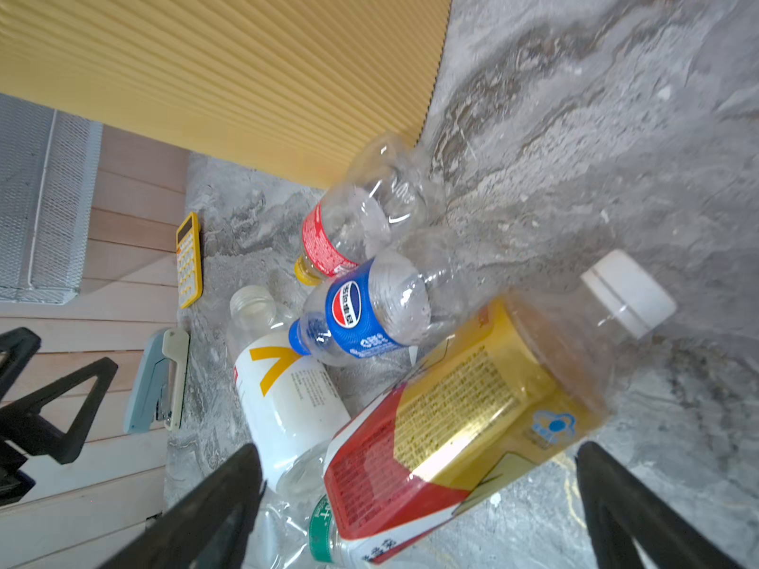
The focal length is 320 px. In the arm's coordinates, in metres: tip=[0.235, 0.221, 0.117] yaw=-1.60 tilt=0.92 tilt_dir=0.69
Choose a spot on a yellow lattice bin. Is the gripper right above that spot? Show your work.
Yellow lattice bin: pixel (264, 84)
Where the gripper would land: (479, 431)
Error right in the picture ≈ -0.086 m
Error up in the picture ≈ 0.155 m
Picture right, in the arm's axes = (cos(yaw), sin(yaw)) = (cos(-1.60), sin(-1.60)) = (-0.029, -1.000)
Picture up, in the arm's axes = (-sin(yaw), cos(yaw)) = (1.000, -0.029)
Move = error right × picture right + error up × picture up = -0.086 × (-0.029, -1.000) + 0.155 × (1.000, -0.029) = (0.157, 0.082) m
New position = tip + move = (0.235, 0.221) + (0.157, 0.082) = (0.392, 0.303) m
Distance to move = √(0.157² + 0.082²) = 0.177 m
Lined up (within 0.02 m)? 0.177 ≥ 0.02, so no
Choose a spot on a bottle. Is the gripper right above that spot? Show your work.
Bottle: pixel (295, 413)
Where the gripper would land: (479, 431)
Error right in the picture ≈ -0.146 m
Error up in the picture ≈ -0.013 m, ignoring height (the point only appears above the landing spot because of the viewpoint)
Picture right, in the arm's axes = (cos(yaw), sin(yaw)) = (cos(-1.60), sin(-1.60)) = (-0.029, -1.000)
Picture up, in the arm's axes = (-sin(yaw), cos(yaw)) = (1.000, -0.029)
Move = error right × picture right + error up × picture up = -0.146 × (-0.029, -1.000) + (-0.013) × (1.000, -0.029) = (-0.009, 0.146) m
New position = tip + move = (0.235, 0.221) + (-0.009, 0.146) = (0.226, 0.367) m
Distance to move = √((-0.009)² + 0.146²) = 0.146 m
Lined up (within 0.02 m)? 0.146 ≥ 0.02, so no
